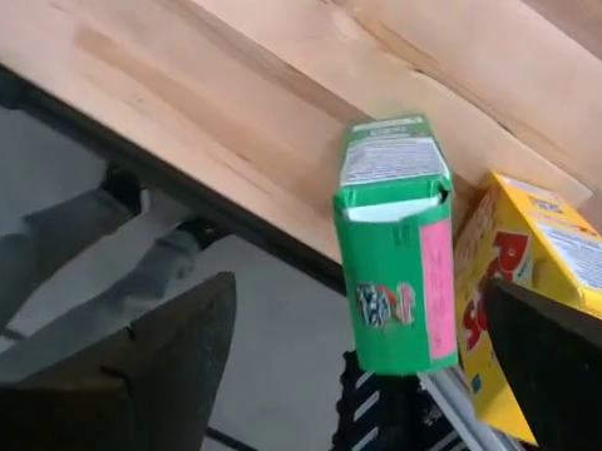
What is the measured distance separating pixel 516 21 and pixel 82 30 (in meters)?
0.240

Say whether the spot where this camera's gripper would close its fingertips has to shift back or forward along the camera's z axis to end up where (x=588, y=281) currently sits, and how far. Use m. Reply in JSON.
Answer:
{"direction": "forward", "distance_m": 0.027}

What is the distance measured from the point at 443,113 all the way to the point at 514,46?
0.156 ft

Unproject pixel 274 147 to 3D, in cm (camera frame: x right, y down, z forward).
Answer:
(-1.6, -4.8, 25.3)

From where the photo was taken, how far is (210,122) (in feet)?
0.830

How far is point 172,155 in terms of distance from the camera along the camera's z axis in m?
0.268

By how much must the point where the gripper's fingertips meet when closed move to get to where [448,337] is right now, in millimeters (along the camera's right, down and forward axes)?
(35, 21, 34)

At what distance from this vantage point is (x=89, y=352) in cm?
6.7

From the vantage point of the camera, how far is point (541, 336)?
0.079 metres

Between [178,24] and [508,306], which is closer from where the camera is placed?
[508,306]

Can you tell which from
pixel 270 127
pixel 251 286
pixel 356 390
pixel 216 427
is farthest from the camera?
pixel 216 427

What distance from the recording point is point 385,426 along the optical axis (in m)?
0.395

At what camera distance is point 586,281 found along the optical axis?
135 mm

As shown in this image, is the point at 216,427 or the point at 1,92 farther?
the point at 216,427

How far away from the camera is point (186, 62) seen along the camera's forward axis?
0.239 metres

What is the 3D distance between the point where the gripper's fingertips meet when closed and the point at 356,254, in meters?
0.024

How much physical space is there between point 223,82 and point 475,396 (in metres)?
0.208

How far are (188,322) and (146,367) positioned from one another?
0.59 inches

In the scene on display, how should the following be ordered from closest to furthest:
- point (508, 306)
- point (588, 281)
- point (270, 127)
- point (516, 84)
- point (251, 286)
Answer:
point (508, 306)
point (588, 281)
point (516, 84)
point (270, 127)
point (251, 286)

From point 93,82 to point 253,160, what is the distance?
0.108 metres

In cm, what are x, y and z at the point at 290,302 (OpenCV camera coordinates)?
(-3.3, 26.1, 138.9)

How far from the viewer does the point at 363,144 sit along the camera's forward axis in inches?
6.95

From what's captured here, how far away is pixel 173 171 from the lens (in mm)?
273

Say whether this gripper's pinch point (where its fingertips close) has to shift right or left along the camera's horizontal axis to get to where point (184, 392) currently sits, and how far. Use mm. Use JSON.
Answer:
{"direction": "left", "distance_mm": 39}

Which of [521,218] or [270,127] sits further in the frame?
[270,127]

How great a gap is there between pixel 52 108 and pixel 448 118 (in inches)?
9.66

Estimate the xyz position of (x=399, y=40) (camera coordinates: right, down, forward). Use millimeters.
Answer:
(52, -98, 213)
